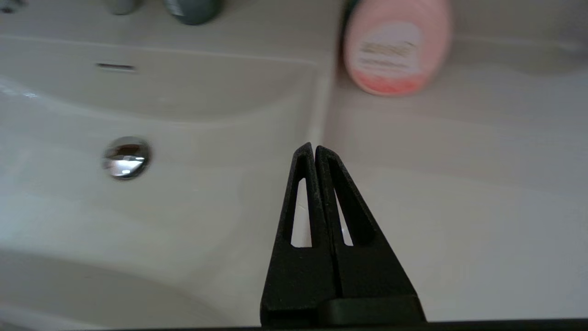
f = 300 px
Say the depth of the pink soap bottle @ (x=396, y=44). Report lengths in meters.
roughly 0.301 m
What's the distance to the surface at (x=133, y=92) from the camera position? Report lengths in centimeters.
roughly 44.0 cm
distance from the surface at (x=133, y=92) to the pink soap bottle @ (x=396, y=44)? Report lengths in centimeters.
roughly 37.4 cm
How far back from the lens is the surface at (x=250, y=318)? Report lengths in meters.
roughly 0.330 m
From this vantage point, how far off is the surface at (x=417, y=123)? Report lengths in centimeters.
roughly 36.3 cm
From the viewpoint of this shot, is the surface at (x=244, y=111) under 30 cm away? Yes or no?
no
